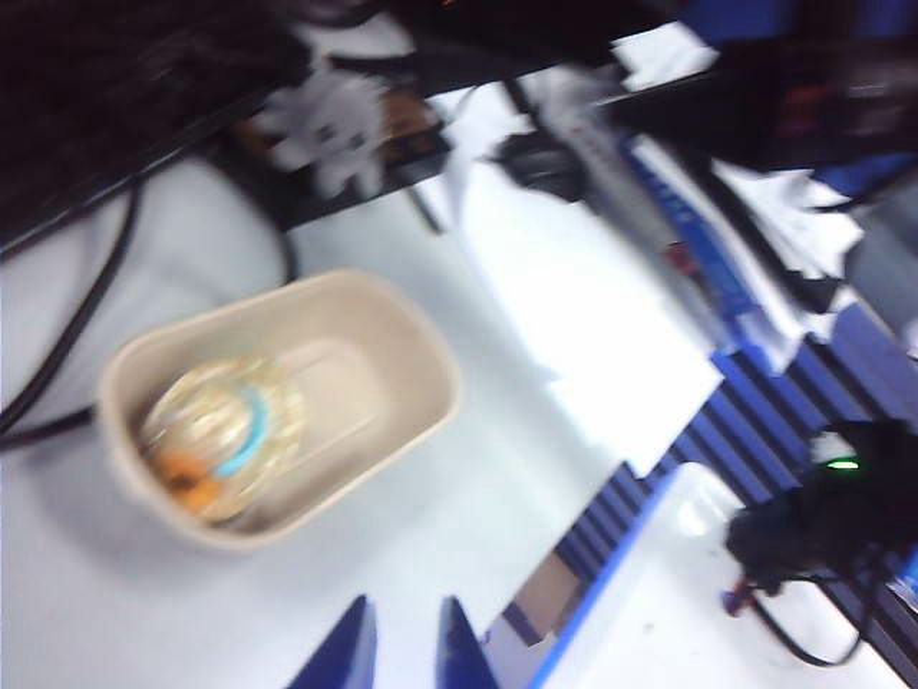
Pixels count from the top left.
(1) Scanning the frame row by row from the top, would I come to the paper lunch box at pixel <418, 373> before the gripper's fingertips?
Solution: yes
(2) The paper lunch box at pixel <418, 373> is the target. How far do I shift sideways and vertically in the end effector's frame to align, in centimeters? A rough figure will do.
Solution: left 3 centimeters; down 12 centimeters
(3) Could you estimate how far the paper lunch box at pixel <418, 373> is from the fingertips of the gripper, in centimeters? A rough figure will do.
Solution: approx 30 centimeters
